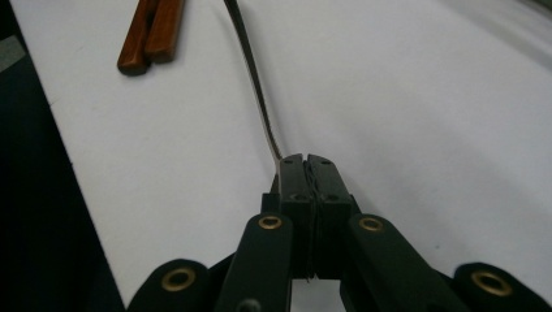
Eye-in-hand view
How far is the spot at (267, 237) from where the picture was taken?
6.4 centimeters, roughly.

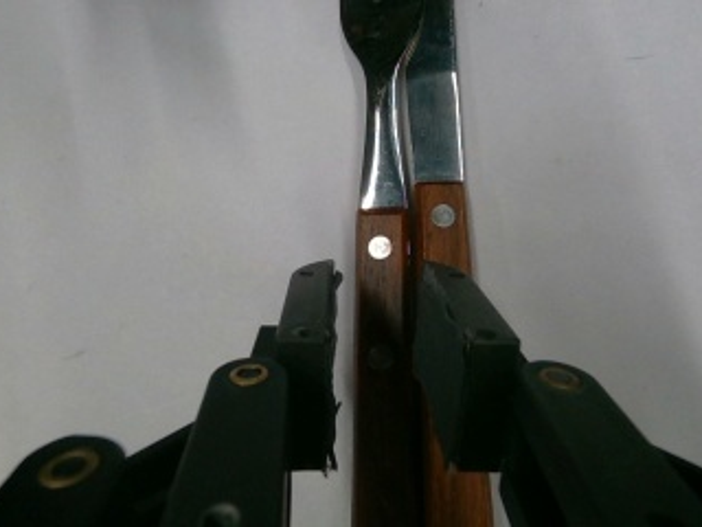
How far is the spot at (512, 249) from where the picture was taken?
12.8 centimeters, roughly.

